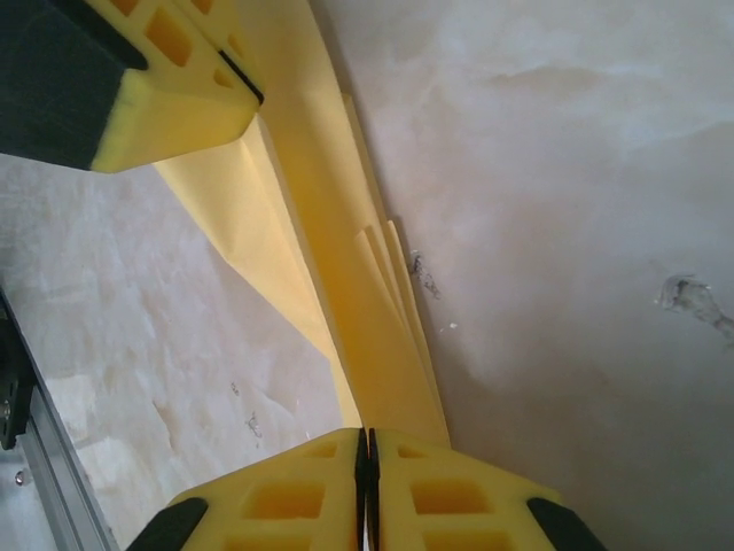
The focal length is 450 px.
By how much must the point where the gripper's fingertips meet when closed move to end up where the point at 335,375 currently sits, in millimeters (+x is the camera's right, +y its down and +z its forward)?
(-9, -10, 27)

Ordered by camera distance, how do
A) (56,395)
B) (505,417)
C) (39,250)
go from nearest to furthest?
(505,417) < (56,395) < (39,250)

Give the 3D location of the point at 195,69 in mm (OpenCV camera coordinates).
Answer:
(-38, -46, 98)

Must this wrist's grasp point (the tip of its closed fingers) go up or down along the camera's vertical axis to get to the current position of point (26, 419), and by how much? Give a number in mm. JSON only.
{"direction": "down", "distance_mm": 67}

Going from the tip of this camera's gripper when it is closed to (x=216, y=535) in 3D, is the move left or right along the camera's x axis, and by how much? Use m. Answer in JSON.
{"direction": "left", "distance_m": 0.020}

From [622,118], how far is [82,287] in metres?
0.27

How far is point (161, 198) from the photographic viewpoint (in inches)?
7.60

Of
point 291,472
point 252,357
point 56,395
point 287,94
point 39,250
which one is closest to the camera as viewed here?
point 291,472

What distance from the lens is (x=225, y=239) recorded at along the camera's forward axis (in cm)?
14.6

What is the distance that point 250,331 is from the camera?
0.493 ft

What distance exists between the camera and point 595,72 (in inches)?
3.24

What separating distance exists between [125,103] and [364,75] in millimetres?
59

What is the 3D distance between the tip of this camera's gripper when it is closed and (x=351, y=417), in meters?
0.02

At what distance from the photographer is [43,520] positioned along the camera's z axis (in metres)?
0.29

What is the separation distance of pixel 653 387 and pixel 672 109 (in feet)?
0.15

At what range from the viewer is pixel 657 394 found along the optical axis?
7.6 cm

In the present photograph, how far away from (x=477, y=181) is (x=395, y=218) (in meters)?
0.02

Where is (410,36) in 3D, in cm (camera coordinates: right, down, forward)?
(1.0, -6.0, 11.0)

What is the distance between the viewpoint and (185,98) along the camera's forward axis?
9.5cm

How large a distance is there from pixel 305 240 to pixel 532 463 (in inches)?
2.94

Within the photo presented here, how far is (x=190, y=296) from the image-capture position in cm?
17.5

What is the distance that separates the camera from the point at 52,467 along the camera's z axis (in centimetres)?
28.7

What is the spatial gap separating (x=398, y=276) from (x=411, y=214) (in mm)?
15

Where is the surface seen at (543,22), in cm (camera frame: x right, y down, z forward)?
(3.5, -5.1, 8.9)

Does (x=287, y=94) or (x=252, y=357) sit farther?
(x=252, y=357)

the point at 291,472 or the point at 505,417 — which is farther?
the point at 505,417
